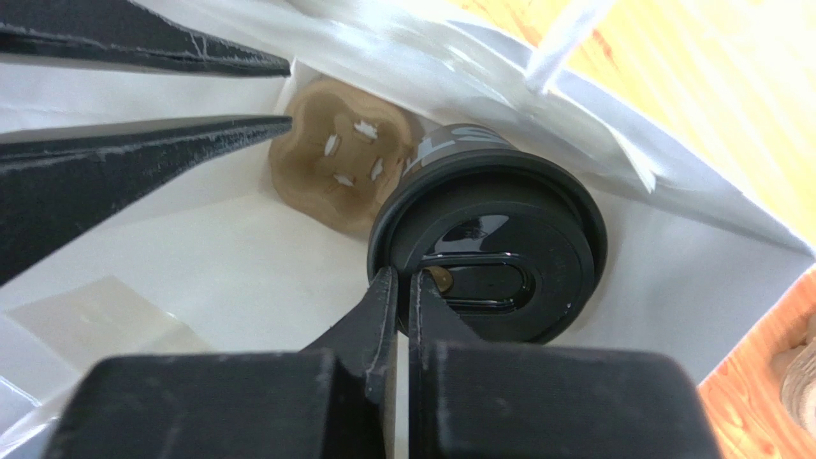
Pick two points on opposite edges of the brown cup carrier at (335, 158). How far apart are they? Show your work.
True span ≈ 10.5 cm
Opposite edges: (307, 213), (369, 94)
Span in the image = √((369 - 307)² + (213 - 94)²) = 134 px
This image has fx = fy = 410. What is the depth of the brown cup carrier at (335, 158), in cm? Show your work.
Depth = focal length · true span / span in the image = 410 · 10.5 / 134 = 32.1 cm
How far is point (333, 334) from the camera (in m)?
0.085
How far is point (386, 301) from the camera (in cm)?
10.6
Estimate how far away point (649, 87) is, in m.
0.312
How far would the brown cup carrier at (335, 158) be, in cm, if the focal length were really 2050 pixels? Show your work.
Depth = focal length · true span / span in the image = 2050 · 10.5 / 134 = 160.6 cm
